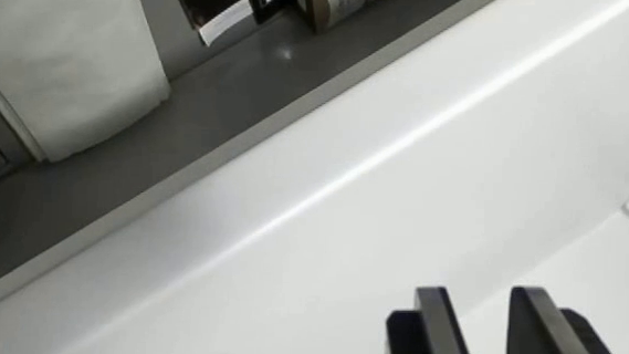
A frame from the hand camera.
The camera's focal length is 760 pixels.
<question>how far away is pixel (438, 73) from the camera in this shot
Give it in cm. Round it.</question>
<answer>~33 cm</answer>
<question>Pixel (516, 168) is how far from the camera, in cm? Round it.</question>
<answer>~45 cm</answer>
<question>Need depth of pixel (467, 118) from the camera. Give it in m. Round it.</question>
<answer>~0.34 m</answer>
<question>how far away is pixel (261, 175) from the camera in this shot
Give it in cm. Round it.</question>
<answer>~32 cm</answer>
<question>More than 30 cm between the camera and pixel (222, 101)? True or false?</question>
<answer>true</answer>
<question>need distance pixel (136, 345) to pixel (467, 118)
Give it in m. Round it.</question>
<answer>~0.17 m</answer>
